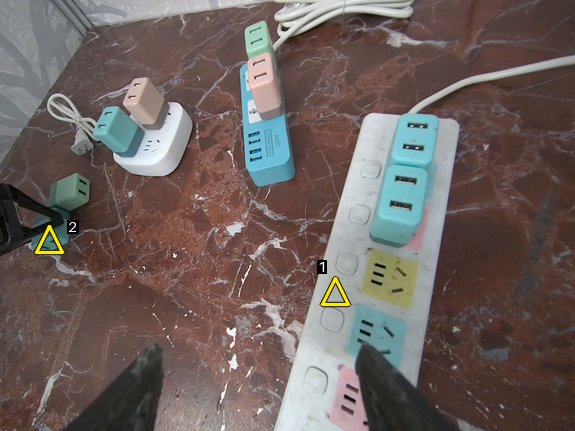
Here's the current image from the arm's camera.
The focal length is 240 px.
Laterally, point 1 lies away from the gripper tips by 0.06 m to the right.
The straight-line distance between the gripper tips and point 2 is 0.37 m.
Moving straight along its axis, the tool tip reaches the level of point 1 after 0.09 m.
